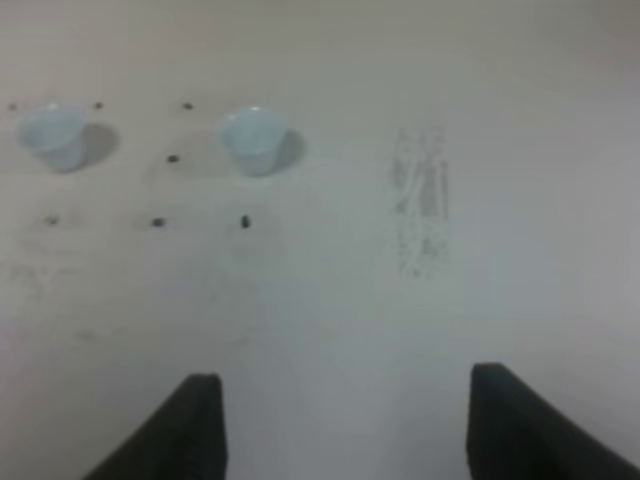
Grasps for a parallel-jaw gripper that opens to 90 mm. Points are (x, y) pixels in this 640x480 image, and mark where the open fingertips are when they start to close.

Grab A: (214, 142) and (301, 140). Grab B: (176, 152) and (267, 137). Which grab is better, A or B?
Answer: A

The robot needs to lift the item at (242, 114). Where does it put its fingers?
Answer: [[208, 163], [301, 147]]

